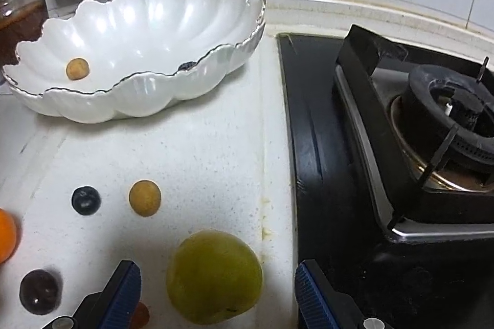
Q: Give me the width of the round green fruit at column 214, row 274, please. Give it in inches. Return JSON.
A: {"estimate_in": 1.8}
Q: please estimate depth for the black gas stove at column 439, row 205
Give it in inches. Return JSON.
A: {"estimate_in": 5.5}
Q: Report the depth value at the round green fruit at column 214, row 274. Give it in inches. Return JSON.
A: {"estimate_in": 5.1}
